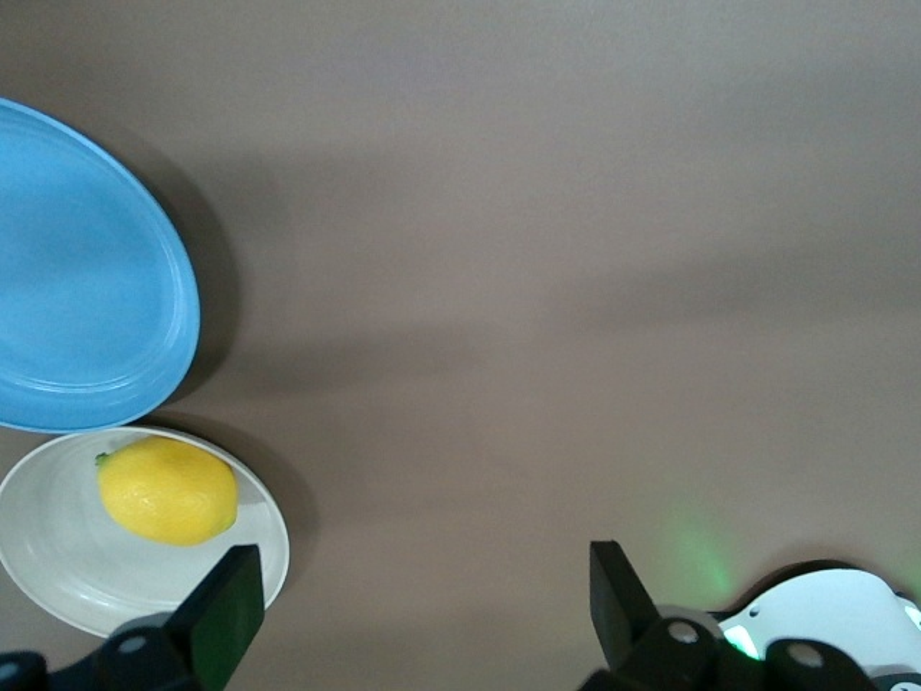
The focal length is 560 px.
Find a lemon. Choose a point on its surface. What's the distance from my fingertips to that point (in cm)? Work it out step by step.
Where the fingertips would meet: pixel (427, 550), depth ≈ 16.4 cm
Lemon: pixel (166, 490), depth ≈ 33.9 cm
Ahead = object depth − fingertip depth = 33.9 − 16.4 = 17.5 cm
Right of the fingertips ≈ -17.2 cm
Down from the fingertips ≈ 2.8 cm
Distance = √(ahead² + right² + down²) = √(17.5² + (-17.2)² + 2.8²) = 24.7 cm
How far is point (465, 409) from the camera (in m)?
0.382
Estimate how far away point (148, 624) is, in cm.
10.9
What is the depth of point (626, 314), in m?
0.355
